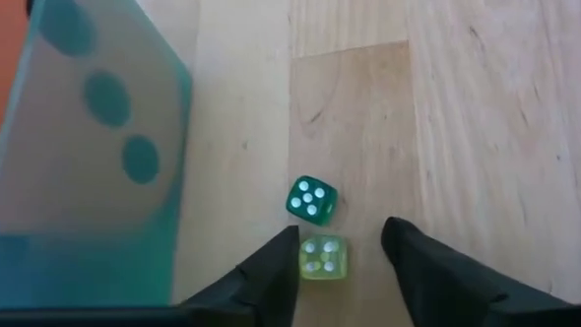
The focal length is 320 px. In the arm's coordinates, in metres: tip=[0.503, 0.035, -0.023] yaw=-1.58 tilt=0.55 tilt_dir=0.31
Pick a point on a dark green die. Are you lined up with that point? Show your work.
Dark green die: pixel (311, 200)
Spot straight below the gripper: (348, 236)
Error right in the image ≈ -0.012 m
Error up in the image ≈ 0.013 m
Image right, in the arm's axes = (cos(yaw), sin(yaw)) = (cos(-1.58), sin(-1.58)) = (-0.009, -1.000)
Image up, in the arm's axes = (-sin(yaw), cos(yaw)) = (1.000, -0.009)
Move = error right × image right + error up × image up = -0.012 × (-0.009, -1.000) + 0.013 × (1.000, -0.009) = (0.013, 0.012) m
New position = tip + move = (0.503, 0.035) + (0.013, 0.012) = (0.516, 0.047) m
Distance to move = √(0.013² + 0.012²) = 0.018 m
Lined up (within 0.02 m)? 0.018 < 0.02, so yes
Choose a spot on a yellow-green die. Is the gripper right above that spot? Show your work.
Yellow-green die: pixel (323, 258)
Spot straight below the gripper: (348, 236)
Error right in the image ≈ -0.008 m
Error up in the image ≈ -0.007 m
Image right, in the arm's axes = (cos(yaw), sin(yaw)) = (cos(-1.58), sin(-1.58)) = (-0.009, -1.000)
Image up, in the arm's axes = (-sin(yaw), cos(yaw)) = (1.000, -0.009)
Move = error right × image right + error up × image up = -0.008 × (-0.009, -1.000) + (-0.007) × (1.000, -0.009) = (-0.007, 0.008) m
New position = tip + move = (0.503, 0.035) + (-0.007, 0.008) = (0.496, 0.043) m
Distance to move = √((-0.007)² + 0.008²) = 0.011 m
Lined up (within 0.02 m)? 0.011 < 0.02, so yes
